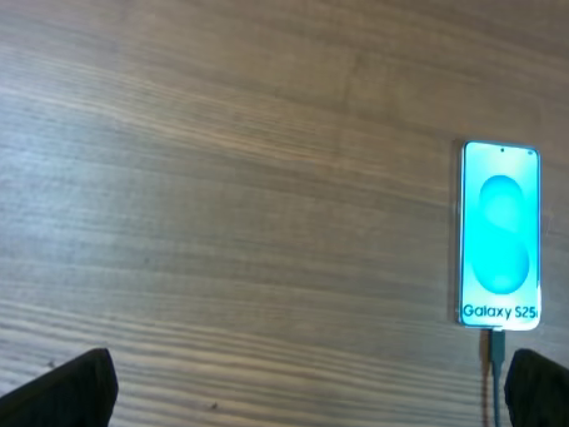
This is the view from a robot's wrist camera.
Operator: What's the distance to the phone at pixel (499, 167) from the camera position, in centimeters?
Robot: 32.6 centimeters
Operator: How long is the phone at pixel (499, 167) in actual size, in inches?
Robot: 5.8 inches
